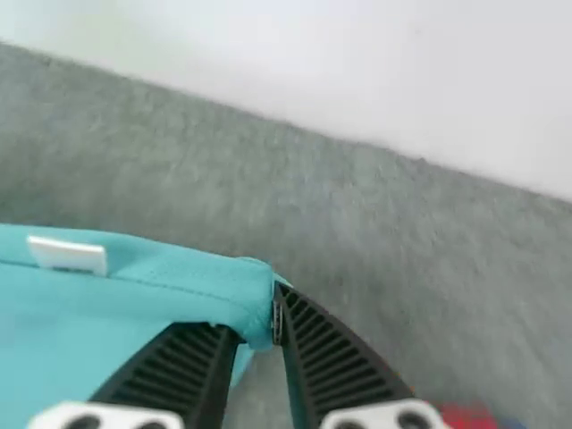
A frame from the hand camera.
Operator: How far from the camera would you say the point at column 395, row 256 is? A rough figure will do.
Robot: Approx. 0.35 meters.
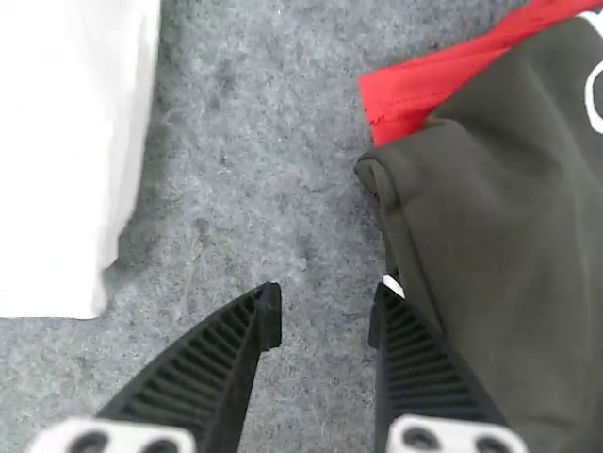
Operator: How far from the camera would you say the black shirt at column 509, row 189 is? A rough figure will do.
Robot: Approx. 0.12 meters.
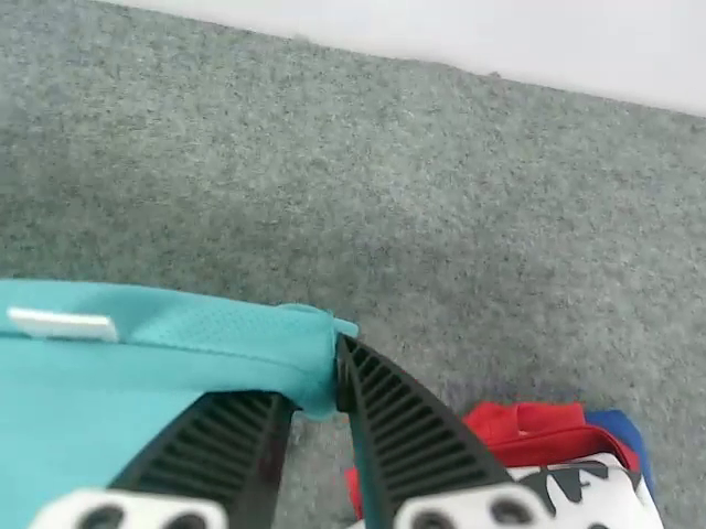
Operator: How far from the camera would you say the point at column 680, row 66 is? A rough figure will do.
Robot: Approx. 0.35 meters.
